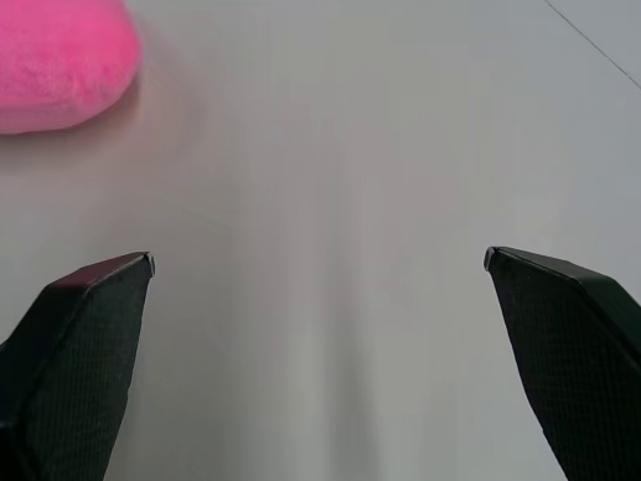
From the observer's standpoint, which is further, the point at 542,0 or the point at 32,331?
the point at 542,0

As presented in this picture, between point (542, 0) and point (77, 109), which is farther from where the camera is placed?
point (542, 0)

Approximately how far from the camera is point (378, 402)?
168 millimetres

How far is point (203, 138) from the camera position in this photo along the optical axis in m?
0.22

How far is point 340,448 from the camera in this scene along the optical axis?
0.528 ft

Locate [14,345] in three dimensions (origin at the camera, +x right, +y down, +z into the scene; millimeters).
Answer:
(-39, 14, 61)

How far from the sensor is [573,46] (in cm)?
28.5

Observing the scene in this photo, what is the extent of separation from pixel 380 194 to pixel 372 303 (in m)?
0.05

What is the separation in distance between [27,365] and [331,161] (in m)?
0.17

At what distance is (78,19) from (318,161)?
10.8 centimetres

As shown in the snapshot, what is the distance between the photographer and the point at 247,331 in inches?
7.00

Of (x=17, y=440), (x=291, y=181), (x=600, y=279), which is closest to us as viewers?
(x=17, y=440)

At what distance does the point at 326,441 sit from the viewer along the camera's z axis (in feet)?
0.53

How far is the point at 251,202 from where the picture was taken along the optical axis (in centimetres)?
20.5

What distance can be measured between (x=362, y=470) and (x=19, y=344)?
0.12 meters

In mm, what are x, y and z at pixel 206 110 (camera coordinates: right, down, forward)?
(-54, -61, 227)

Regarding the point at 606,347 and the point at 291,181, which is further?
the point at 291,181

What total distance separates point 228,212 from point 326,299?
0.180ft

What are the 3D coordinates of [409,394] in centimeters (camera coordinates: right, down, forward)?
(3.0, 5.3, 16.9)

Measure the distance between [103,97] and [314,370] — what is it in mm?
126

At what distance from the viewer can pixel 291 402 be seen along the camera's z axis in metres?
0.17

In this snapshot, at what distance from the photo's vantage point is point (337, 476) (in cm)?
15.7

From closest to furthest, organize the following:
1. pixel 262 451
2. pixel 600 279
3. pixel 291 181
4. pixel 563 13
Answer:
pixel 600 279 → pixel 262 451 → pixel 291 181 → pixel 563 13
